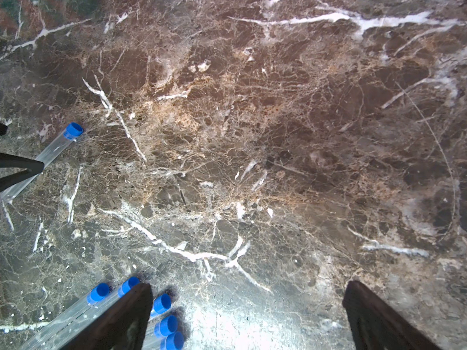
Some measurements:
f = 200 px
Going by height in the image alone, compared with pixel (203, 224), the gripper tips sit lower.
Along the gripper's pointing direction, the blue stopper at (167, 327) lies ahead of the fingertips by 0.050 m.
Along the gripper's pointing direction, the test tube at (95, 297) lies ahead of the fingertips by 0.078 m.
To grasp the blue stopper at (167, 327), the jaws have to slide left.
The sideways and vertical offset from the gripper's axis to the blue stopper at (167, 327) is 0.078 m left and 0.121 m down.
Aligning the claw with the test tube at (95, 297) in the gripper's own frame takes 0.170 m left and 0.121 m down.
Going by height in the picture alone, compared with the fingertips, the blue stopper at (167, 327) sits lower.
